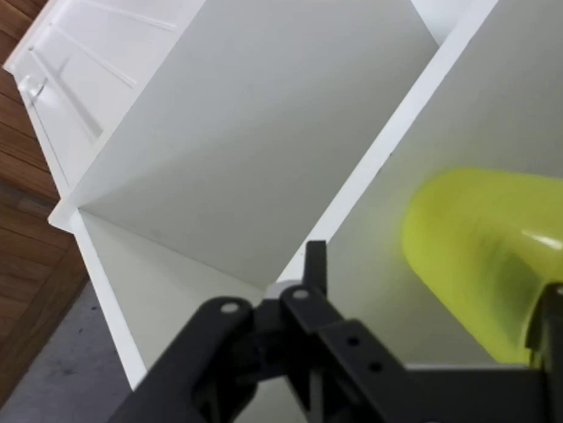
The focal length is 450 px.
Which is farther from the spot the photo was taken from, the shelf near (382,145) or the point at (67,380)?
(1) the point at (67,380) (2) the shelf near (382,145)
(1)
